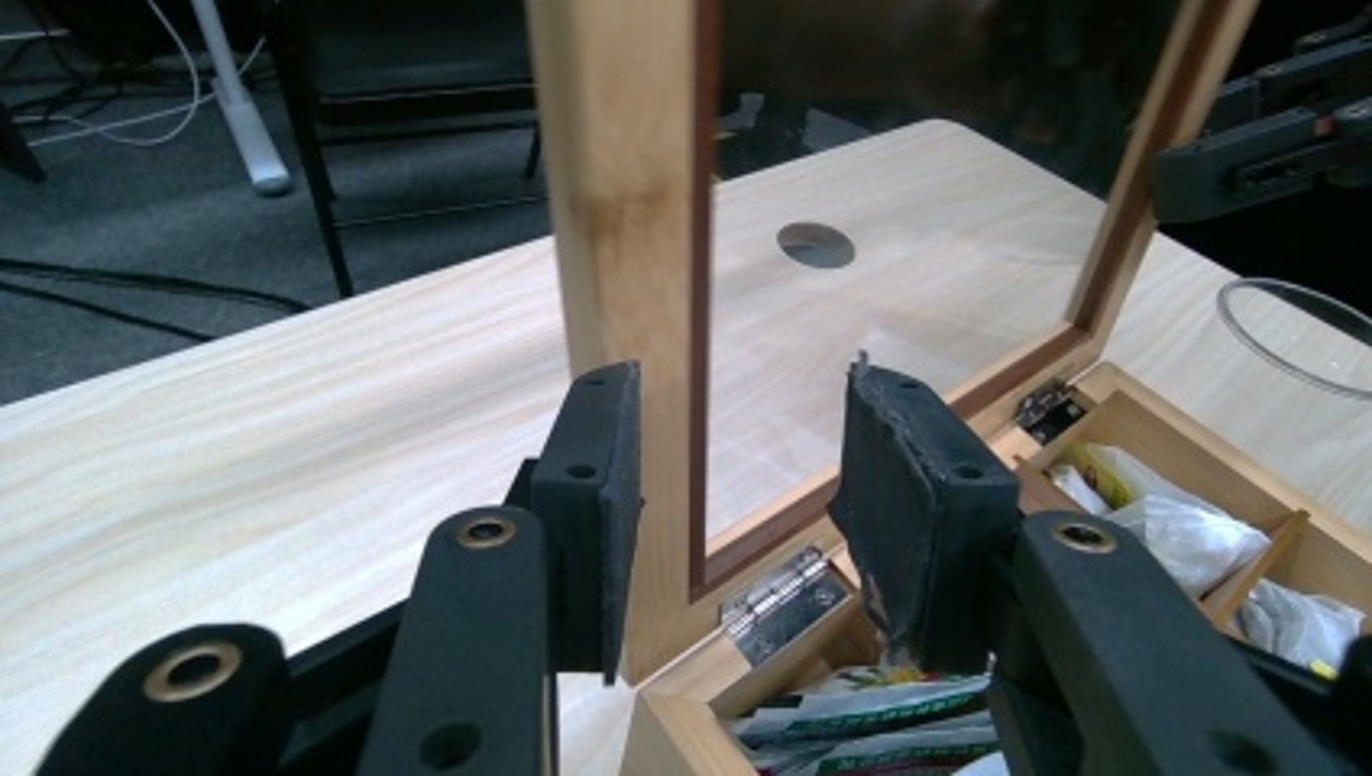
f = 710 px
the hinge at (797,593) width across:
1.7 cm
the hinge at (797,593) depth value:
19.2 cm
